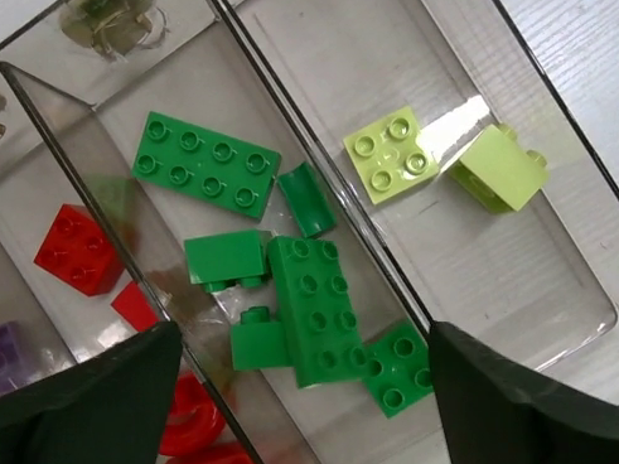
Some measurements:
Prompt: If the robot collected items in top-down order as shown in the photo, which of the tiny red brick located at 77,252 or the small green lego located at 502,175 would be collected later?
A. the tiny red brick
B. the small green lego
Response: A.

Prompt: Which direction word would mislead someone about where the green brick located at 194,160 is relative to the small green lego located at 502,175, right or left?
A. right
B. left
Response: A.

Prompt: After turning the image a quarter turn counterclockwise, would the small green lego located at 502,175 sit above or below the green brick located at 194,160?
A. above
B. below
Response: A.

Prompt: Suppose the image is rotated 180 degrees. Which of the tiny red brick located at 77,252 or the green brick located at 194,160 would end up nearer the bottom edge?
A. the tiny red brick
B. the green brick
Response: B.

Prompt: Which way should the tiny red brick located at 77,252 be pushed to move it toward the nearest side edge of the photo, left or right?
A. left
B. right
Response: A.

